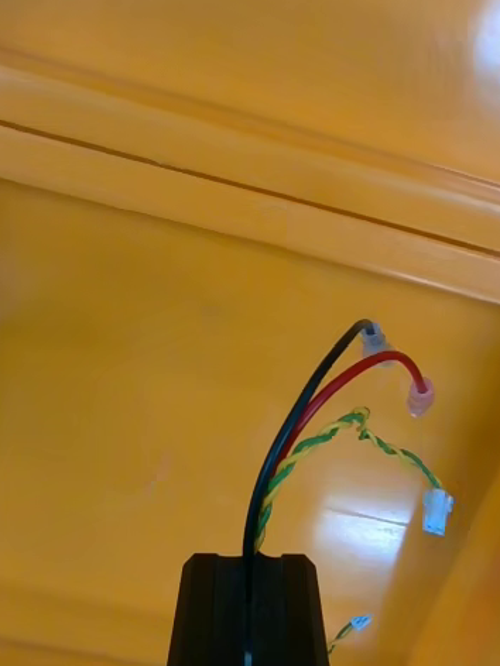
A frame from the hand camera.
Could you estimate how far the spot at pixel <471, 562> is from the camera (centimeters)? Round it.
Roughly 30 cm.
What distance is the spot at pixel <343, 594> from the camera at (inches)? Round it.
Roughly 12 in.
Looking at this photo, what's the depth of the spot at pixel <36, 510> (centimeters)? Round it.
Roughly 29 cm.
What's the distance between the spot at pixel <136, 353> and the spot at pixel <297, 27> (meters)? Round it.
Roughly 0.15 m.
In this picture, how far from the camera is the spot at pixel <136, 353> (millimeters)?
Roughly 258 mm.
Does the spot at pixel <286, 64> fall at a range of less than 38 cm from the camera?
Yes.
